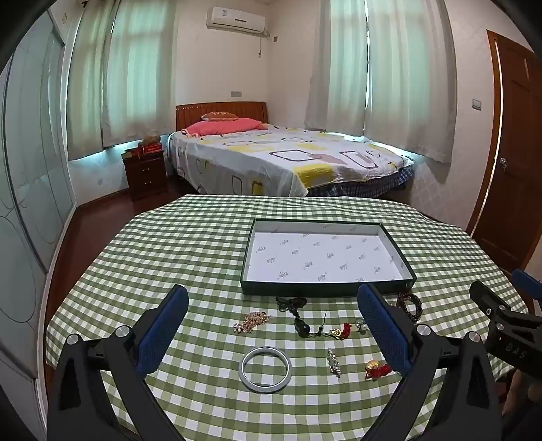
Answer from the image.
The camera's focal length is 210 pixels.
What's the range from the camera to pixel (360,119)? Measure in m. I'd estimate 1.782 m.
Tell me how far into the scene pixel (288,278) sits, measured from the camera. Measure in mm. 379 mm, roughly.
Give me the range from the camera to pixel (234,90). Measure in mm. Looks like 2508 mm.
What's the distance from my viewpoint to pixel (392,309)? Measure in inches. Roughly 2.9 in.
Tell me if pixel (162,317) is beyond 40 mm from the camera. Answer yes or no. yes
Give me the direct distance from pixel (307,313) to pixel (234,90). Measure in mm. Roughly 3003 mm.
